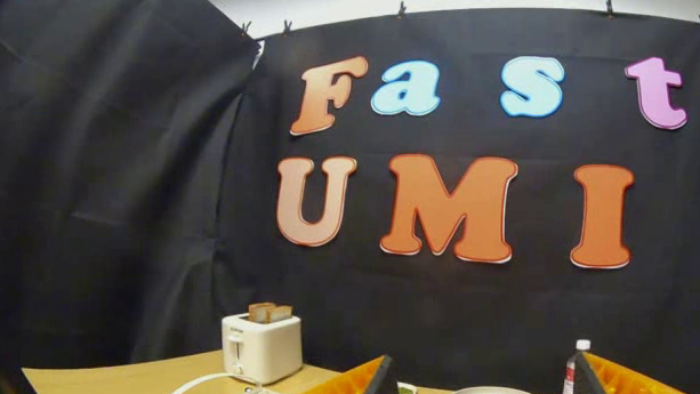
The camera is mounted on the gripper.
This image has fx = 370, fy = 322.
<question>Work out how far the white toaster seen at x=263, y=346 is from the camera's viewpoint. Use mm. Leave out the unit.</question>
<answer>712</answer>
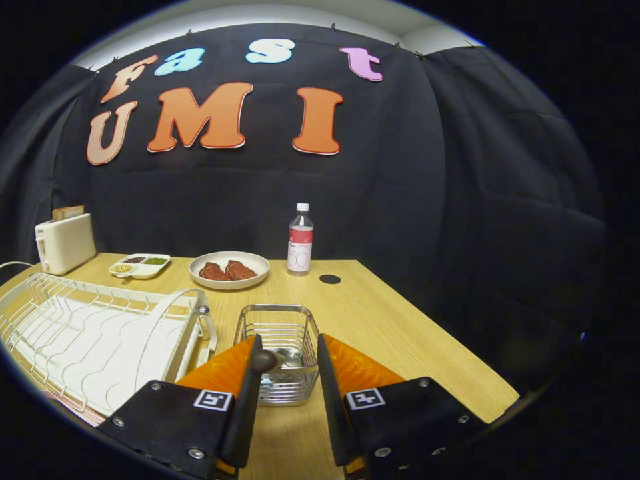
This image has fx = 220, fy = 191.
<question>Work out how far the bottle seen at x=300, y=239 is from the camera's viewpoint. Use mm. Leave out the unit.</question>
<answer>486</answer>
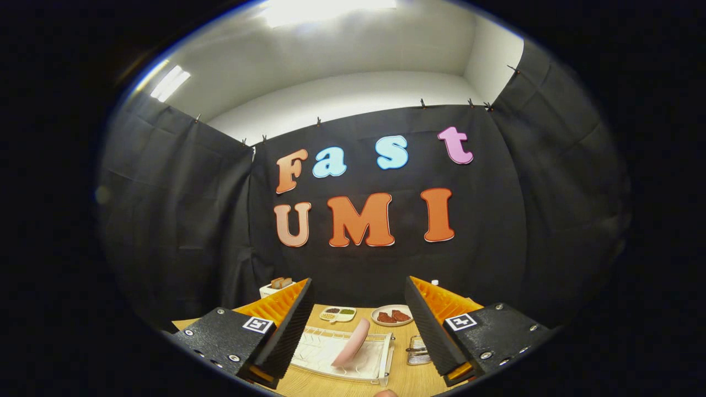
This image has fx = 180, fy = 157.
<question>Work out how far the round white dish seen at x=392, y=315 is from the camera's viewpoint. Use mm. Leave out the unit.</question>
<answer>629</answer>
